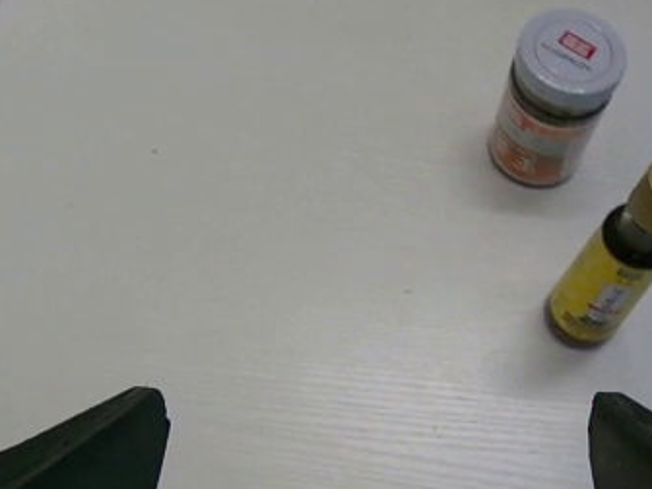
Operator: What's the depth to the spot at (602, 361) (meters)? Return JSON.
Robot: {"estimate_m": 0.433}
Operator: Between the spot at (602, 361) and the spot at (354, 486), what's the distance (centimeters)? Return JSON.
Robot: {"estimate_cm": 16.3}
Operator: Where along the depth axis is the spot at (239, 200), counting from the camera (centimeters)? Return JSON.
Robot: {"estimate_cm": 48.7}
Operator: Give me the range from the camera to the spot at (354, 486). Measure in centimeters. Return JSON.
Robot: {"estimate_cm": 40.2}
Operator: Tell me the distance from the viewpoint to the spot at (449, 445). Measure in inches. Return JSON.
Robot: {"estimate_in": 16.2}
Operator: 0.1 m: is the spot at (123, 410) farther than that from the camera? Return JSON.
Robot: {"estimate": true}
